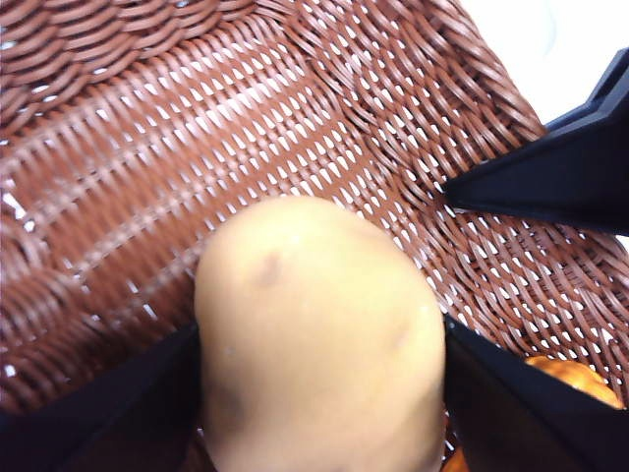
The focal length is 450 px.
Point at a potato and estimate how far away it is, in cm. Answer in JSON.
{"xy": [319, 320], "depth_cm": 9.2}
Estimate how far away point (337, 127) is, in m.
0.191
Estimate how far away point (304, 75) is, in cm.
19.0
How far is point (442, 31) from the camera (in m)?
0.172
